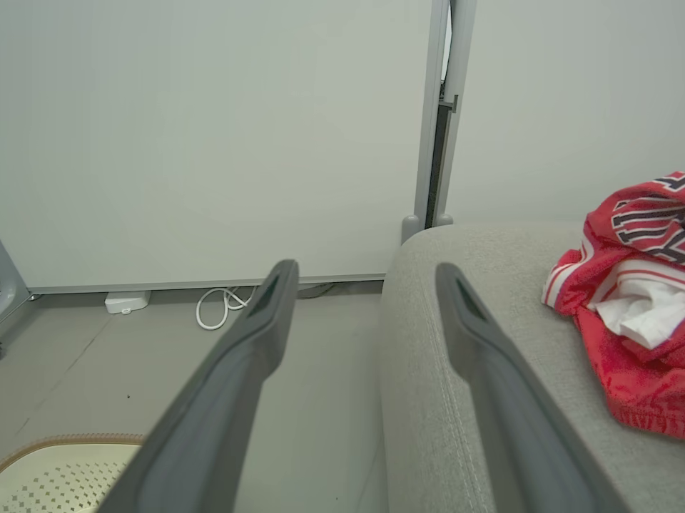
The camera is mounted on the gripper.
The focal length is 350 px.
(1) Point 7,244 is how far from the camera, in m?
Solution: 0.81
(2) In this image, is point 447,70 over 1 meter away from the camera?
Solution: no
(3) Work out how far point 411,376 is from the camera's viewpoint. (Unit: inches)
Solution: 13
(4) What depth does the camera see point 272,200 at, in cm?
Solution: 77
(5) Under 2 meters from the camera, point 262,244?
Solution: yes
